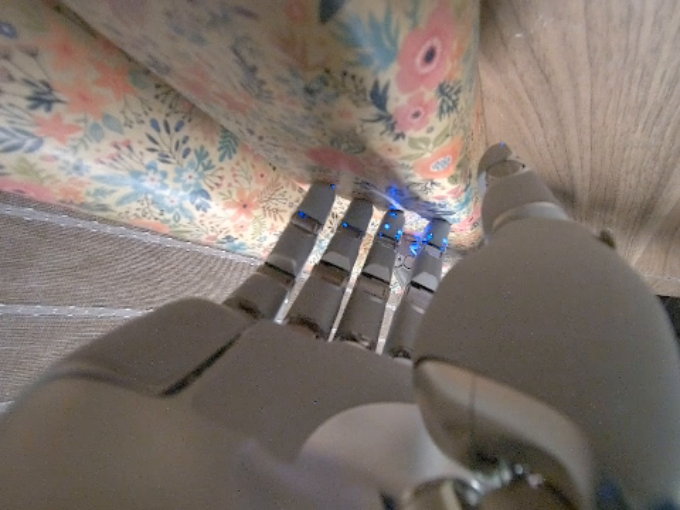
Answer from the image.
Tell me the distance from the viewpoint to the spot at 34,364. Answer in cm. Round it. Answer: That's 45 cm.
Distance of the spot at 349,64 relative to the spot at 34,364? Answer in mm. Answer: Close to 562 mm.
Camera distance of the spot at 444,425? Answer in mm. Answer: It's 50 mm away.
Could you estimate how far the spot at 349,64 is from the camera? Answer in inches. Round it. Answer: Somewhere near 3 in.
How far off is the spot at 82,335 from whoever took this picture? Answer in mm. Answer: The depth is 474 mm.
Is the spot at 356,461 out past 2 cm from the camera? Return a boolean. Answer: true
